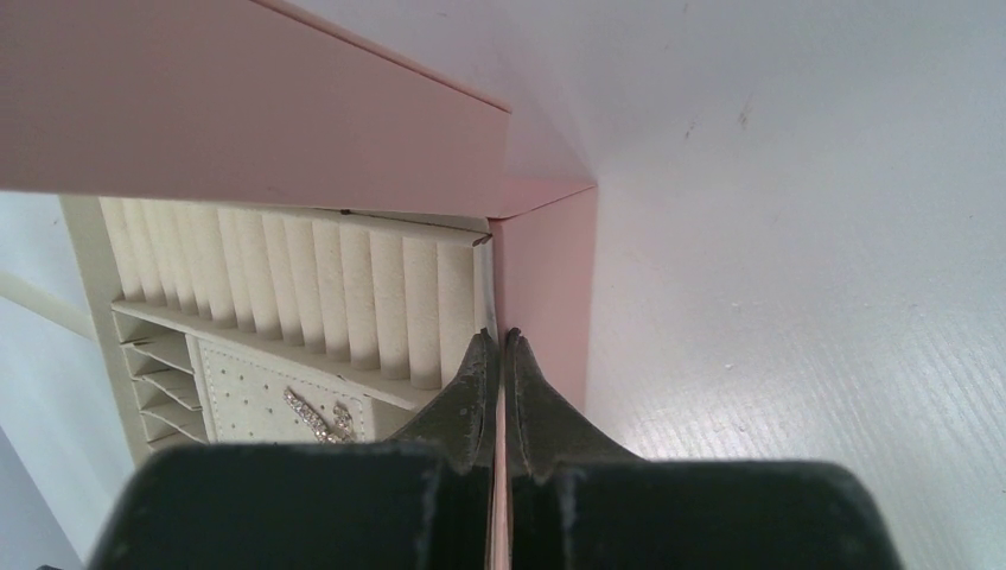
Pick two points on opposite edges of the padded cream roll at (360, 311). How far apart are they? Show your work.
Actual size ≈ 5.2 cm
Edge pixels: (354, 227), (365, 368)
Apparent size = √((365 − 354)² + (368 − 227)²) = 141 px
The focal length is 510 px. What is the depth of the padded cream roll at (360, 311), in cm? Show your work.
Distance = focal length × actual size ÷ apparent size = 510 × 5.2 ÷ 141 = 18.8 cm
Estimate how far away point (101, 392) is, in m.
0.481
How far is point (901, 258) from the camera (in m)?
0.158
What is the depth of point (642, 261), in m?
0.198
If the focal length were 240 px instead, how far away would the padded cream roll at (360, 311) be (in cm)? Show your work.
Distance = focal length × actual size ÷ apparent size = 240 × 5.2 ÷ 141 = 8.9 cm
